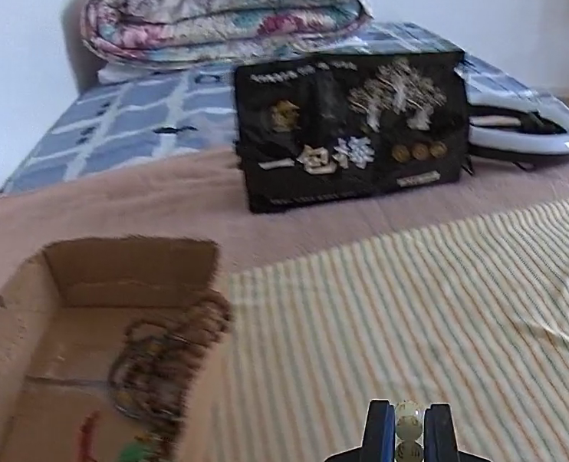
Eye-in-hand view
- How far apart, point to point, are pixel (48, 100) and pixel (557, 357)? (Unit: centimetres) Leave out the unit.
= 103.0
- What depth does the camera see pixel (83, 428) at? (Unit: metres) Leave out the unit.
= 0.271
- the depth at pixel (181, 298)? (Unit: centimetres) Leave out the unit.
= 35.4
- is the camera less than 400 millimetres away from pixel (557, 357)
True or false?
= true
